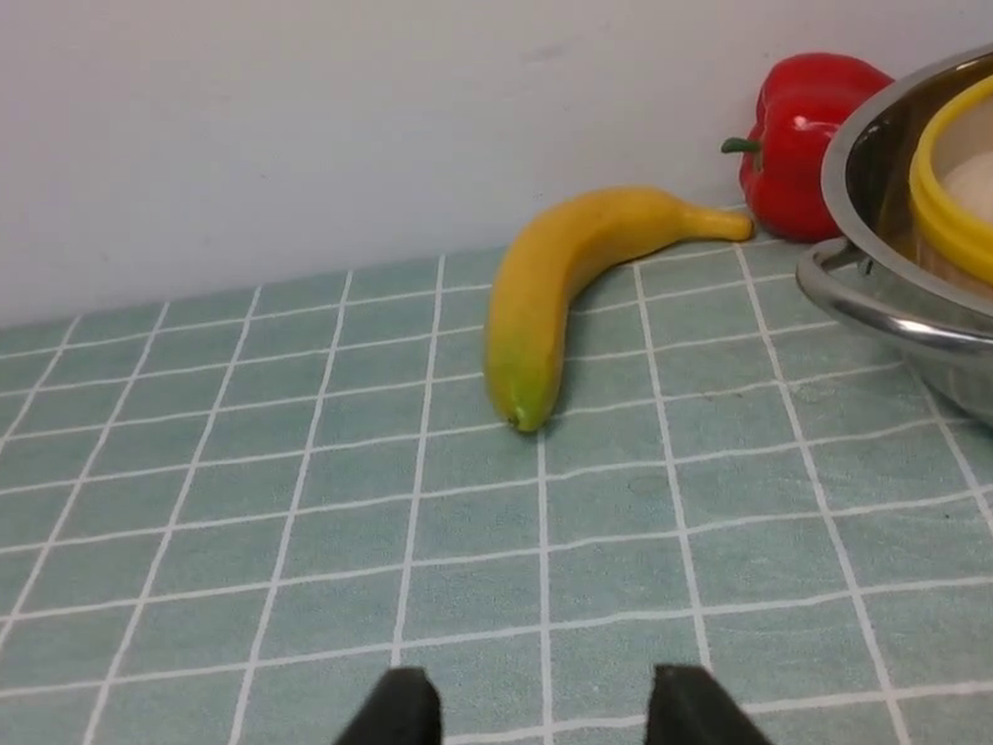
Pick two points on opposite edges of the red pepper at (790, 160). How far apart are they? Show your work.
Actual span ≈ 7.8 cm
Endpoints: (766, 229), (828, 53)
Span in the image = sqrt((828 - 766)^2 + (229 - 53)^2) = 187 px
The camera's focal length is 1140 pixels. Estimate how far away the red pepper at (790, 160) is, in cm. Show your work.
Depth = focal length * actual span / span in the image = 1140 * 7.8 / 187 = 47.6 cm
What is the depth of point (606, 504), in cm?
38.7
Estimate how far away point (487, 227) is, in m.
0.55
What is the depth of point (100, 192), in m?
0.53
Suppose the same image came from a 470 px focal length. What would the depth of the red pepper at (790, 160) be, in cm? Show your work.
Depth = focal length * actual span / span in the image = 470 * 7.8 / 187 = 19.6 cm
